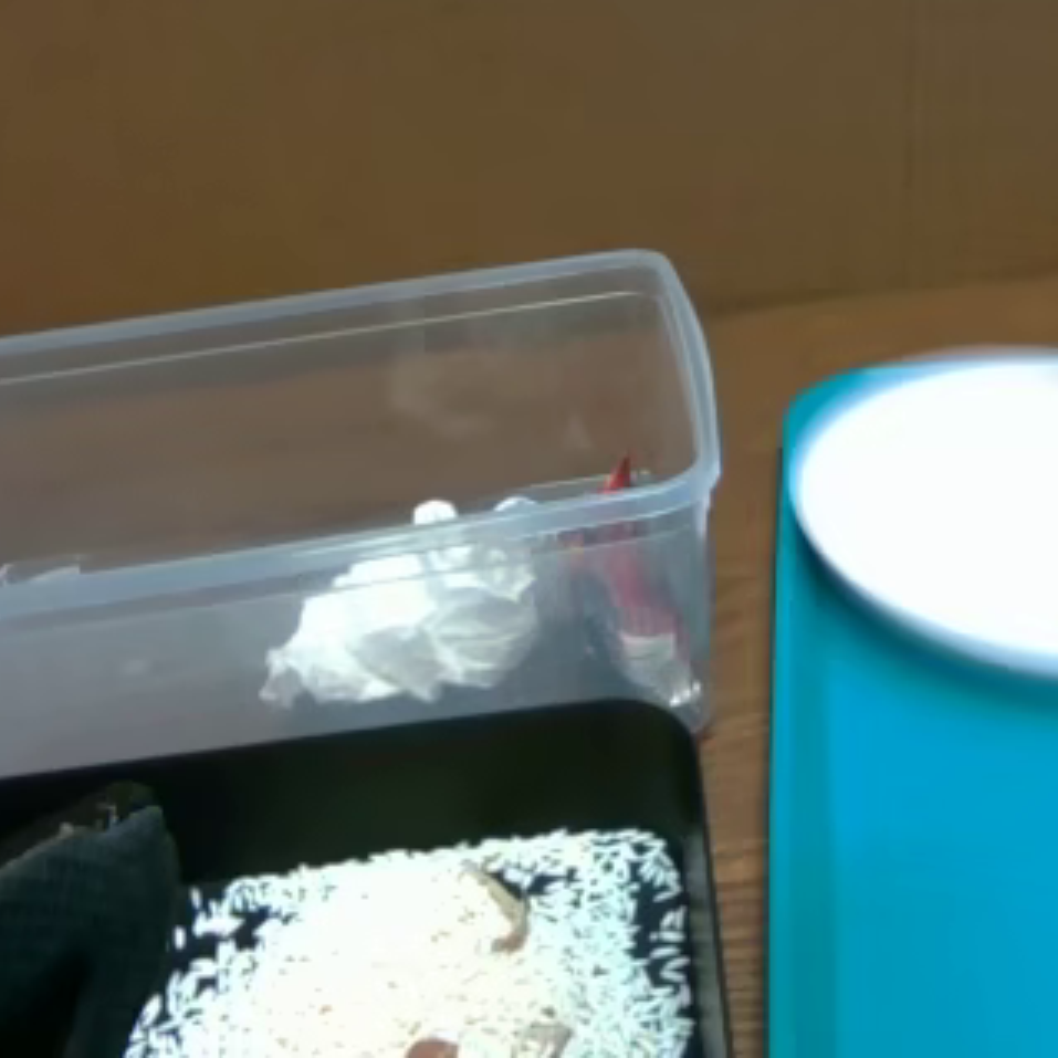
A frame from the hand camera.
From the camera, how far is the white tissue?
11.2 in
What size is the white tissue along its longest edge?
2.5 in
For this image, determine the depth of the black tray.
11.4 in
